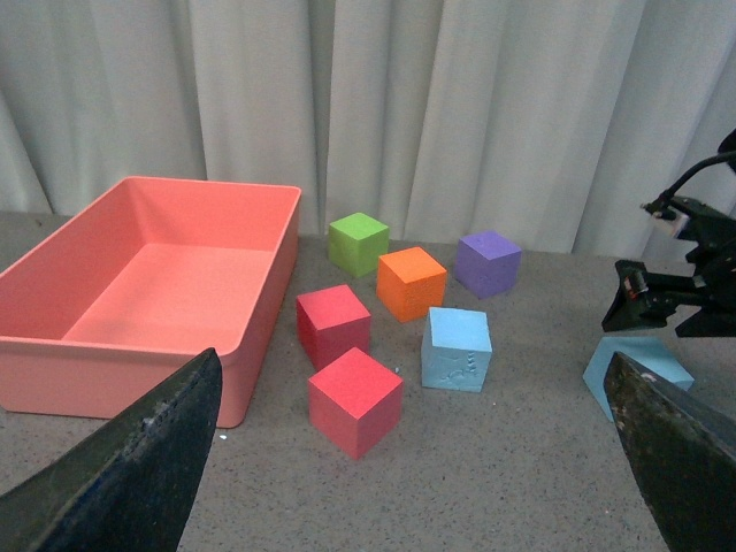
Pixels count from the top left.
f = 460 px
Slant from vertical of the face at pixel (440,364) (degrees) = 1°
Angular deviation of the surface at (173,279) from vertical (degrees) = 89°
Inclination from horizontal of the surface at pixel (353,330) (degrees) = 88°
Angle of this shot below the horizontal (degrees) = 33°
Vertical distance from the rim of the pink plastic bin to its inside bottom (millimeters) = 99 mm
